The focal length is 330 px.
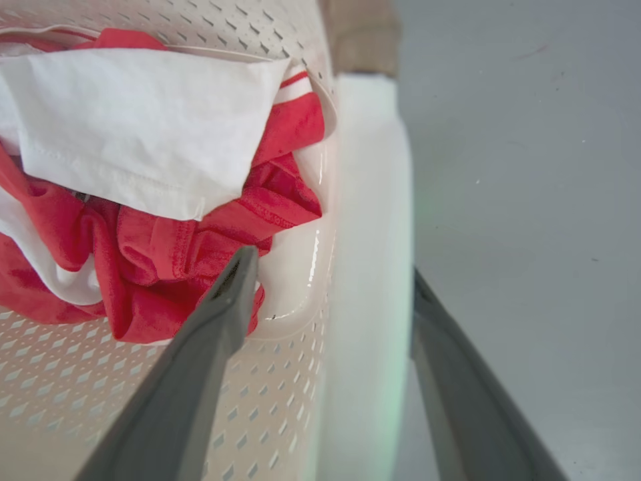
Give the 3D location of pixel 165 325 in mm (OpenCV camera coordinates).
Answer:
(-93, 51, 195)

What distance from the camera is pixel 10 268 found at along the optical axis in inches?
7.91

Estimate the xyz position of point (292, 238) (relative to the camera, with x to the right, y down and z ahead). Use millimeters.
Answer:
(-20, -2, 234)

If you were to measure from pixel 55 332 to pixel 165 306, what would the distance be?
0.353 ft

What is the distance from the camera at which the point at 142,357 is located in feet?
0.730

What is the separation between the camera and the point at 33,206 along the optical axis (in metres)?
0.166

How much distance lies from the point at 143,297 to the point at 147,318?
0.013 metres

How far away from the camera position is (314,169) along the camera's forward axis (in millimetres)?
218

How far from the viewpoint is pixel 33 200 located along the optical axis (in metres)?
0.165

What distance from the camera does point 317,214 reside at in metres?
0.224

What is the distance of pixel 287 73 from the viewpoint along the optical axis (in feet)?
0.556

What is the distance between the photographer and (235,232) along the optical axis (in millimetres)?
211

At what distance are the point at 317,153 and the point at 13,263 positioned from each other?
0.681ft

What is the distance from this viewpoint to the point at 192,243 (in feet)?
0.646

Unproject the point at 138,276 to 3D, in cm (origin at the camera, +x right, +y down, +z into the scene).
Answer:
(-10.9, 2.1, 19.4)

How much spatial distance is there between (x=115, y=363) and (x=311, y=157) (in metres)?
0.191
